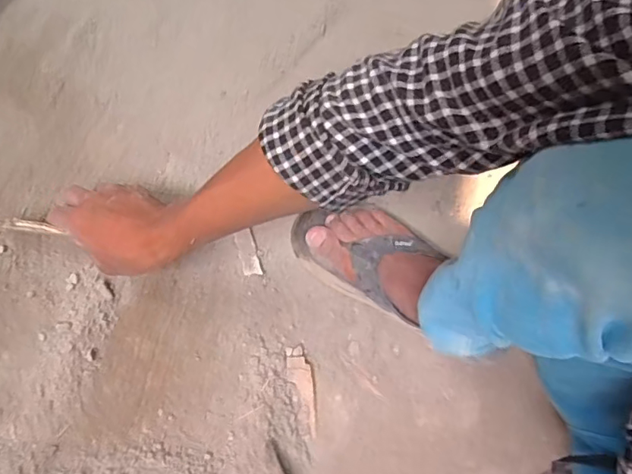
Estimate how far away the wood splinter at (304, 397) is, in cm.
54.4
